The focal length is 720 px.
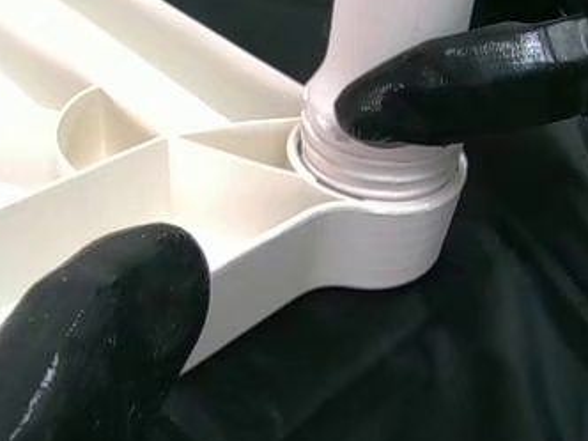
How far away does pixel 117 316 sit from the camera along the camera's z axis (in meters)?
0.074

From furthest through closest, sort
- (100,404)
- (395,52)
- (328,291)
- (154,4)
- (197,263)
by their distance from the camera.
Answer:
(154,4) > (328,291) > (395,52) > (197,263) > (100,404)

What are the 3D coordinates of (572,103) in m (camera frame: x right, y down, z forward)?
(0.064, -0.027, 0.159)

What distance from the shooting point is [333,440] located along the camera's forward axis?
172 millimetres

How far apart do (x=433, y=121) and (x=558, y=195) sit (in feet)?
0.327

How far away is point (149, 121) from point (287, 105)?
1.63 inches

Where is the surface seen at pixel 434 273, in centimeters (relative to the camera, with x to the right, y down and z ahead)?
(4.2, 1.6, 21.5)

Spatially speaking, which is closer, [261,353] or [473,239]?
[261,353]

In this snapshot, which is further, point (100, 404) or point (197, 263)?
point (197, 263)

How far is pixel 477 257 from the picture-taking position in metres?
0.221

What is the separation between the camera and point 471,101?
158mm

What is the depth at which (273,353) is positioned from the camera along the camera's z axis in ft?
0.626

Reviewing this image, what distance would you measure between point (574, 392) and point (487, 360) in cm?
2.4

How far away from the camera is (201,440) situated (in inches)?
6.73

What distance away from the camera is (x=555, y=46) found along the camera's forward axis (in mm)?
153

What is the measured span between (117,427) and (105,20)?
8.70 inches

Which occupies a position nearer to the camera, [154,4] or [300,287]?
[300,287]

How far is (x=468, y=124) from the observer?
0.164 m

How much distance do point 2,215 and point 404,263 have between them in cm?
10.4

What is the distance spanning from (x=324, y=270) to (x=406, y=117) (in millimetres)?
54

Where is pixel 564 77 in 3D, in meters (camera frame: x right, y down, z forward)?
(0.060, -0.032, 0.154)

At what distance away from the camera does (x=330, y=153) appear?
189 mm

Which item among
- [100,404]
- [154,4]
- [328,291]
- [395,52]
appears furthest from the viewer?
[154,4]
